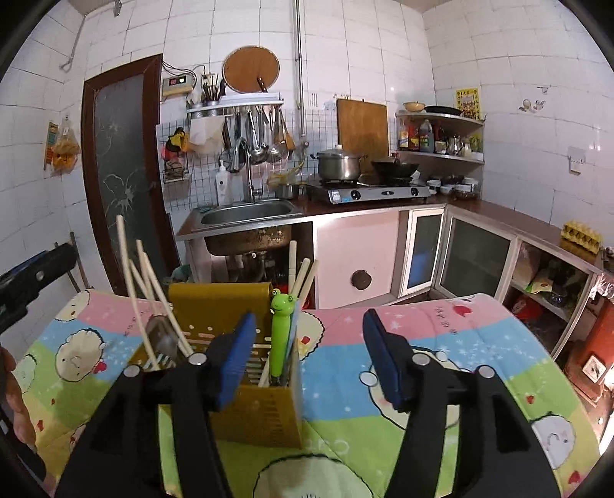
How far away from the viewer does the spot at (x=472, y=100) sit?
About 4.2 feet
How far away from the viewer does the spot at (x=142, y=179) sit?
About 3.9 feet
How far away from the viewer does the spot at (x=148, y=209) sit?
About 4.2 feet
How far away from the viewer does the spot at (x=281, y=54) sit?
About 3.8 feet
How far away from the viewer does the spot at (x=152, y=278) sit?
About 0.7 feet
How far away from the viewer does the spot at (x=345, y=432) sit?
About 0.7 feet
